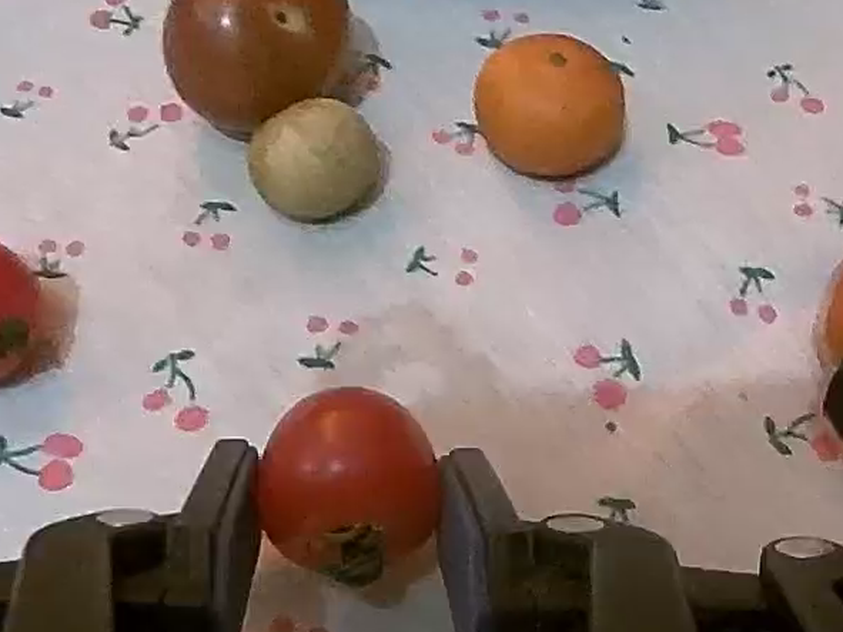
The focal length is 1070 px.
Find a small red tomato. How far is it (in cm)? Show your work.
Location: (344, 478)
Edge pixels: (334, 581), (366, 388)
Apparent size = √((366 − 334)² + (581 − 388)²) = 196 px
Actual size ≈ 2.8 cm
Distance from the camera = focal length × actual size ÷ apparent size = 1070 × 2.8 ÷ 196 = 15.3 cm
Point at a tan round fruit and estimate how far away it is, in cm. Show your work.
Location: (314, 161)
Edge pixels: (259, 194), (373, 131)
Apparent size = √((373 − 259)² + (194 − 131)²) = 130 px
Actual size ≈ 2.6 cm
Distance from the camera = focal length × actual size ÷ apparent size = 1070 × 2.6 ÷ 130 = 21.4 cm
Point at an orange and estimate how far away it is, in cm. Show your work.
Location: (549, 103)
Edge pixels: (474, 106), (626, 106)
Apparent size = 626 − 474 = 152 px
Actual size ≈ 3.2 cm
Distance from the camera = focal length × actual size ÷ apparent size = 1070 × 3.2 ÷ 152 = 22.5 cm
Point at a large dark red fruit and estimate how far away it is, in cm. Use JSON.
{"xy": [256, 33], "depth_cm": 21.7}
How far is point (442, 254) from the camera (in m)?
0.217
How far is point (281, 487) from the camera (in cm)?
14.3
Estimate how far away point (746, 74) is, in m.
0.246
